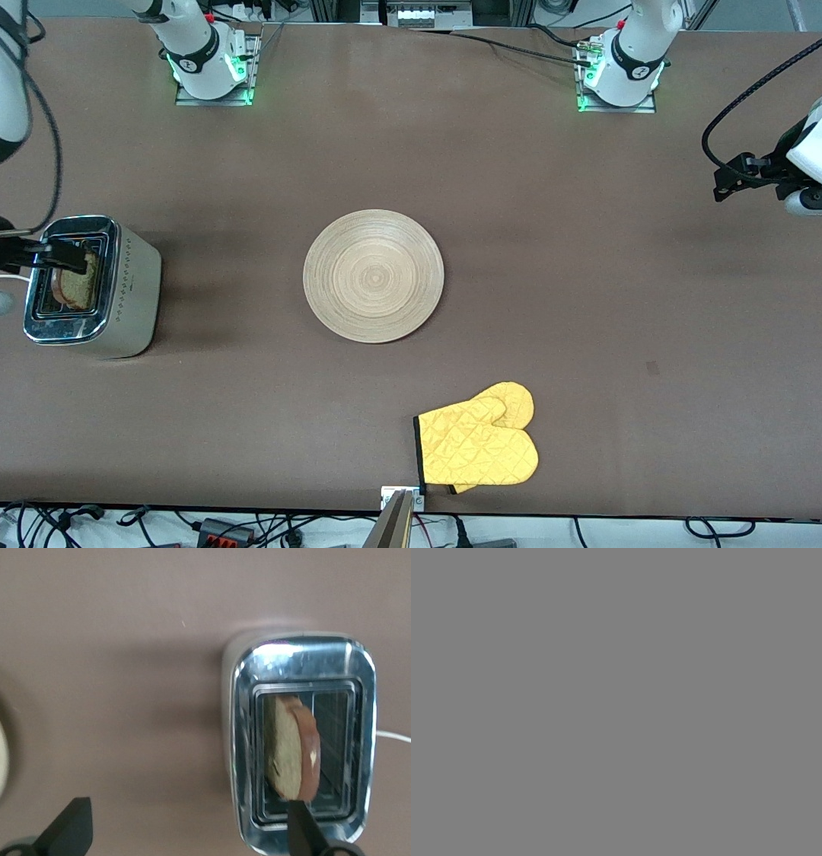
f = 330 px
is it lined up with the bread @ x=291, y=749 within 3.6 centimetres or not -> No.
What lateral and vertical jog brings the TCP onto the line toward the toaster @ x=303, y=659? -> 10.1 centimetres right, then 6.6 centimetres up.
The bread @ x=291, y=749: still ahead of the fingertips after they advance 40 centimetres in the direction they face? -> No.
